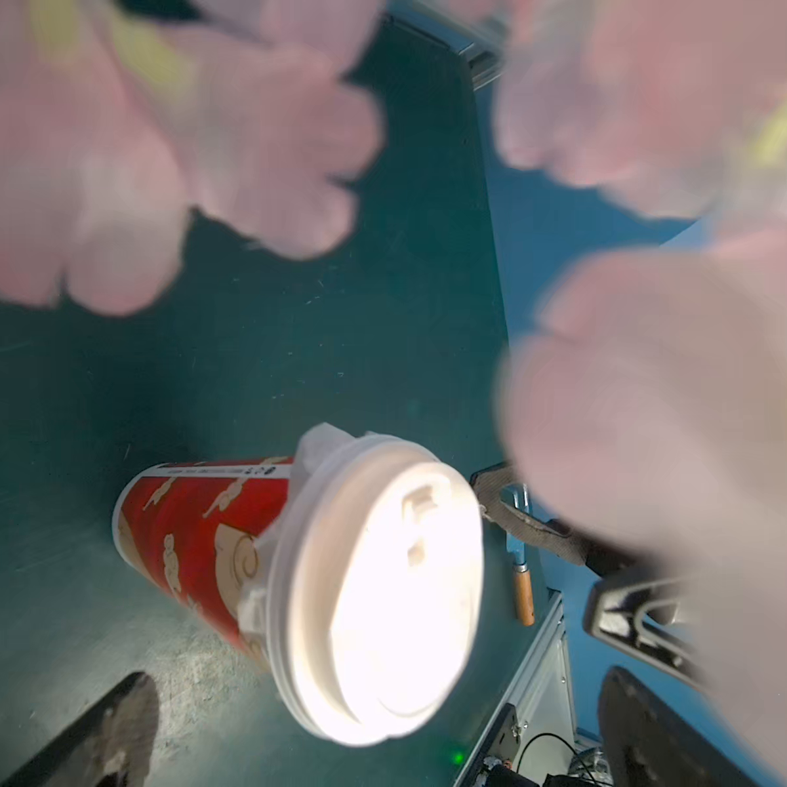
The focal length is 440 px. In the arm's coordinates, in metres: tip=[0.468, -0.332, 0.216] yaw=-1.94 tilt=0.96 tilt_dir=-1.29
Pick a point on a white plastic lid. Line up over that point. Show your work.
White plastic lid: pixel (375, 550)
Where the gripper would land: (293, 623)
Error right in the image: about 0.022 m
Error up in the image: about 0.015 m
Image right, in the arm's axes = (cos(yaw), sin(yaw)) = (cos(-1.94), sin(-1.94)) = (-0.361, -0.933)
Image up, in the arm's axes = (-sin(yaw), cos(yaw)) = (0.933, -0.361)
Move = error right * image right + error up * image up = 0.022 * (-0.361, -0.933) + 0.015 * (0.933, -0.361) = (0.006, -0.026) m
New position = tip + move = (0.468, -0.332) + (0.006, -0.026) = (0.474, -0.358) m
Distance to move = sqrt(0.006^2 + (-0.026)^2) = 0.027 m
Lined up to begin with (within 0.02 m)? 0.027 >= 0.02, so no
